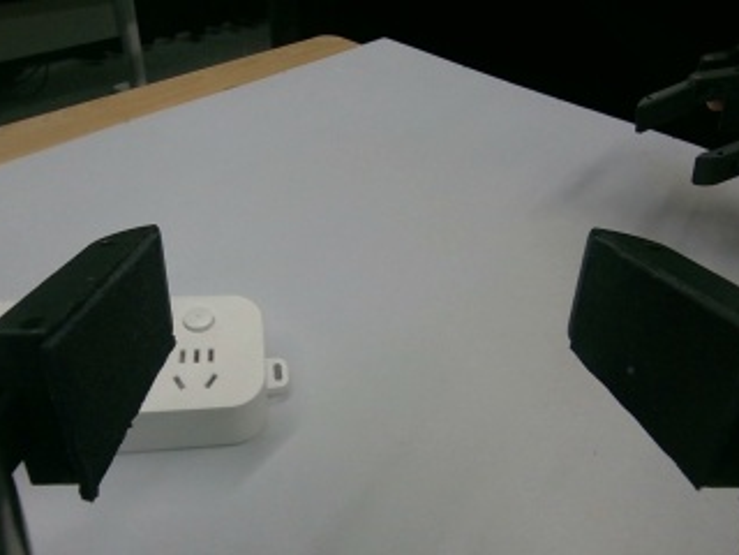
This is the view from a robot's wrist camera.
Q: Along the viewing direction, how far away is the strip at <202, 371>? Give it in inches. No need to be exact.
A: Approximately 9 in
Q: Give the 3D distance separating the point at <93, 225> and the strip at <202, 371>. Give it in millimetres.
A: Approximately 176 mm
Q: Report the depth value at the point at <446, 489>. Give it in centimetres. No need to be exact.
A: Approximately 23 cm
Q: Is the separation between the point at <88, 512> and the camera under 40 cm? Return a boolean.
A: True
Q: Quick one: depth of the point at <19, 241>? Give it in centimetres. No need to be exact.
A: Approximately 31 cm
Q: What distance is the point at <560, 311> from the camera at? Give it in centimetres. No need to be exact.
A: Approximately 33 cm
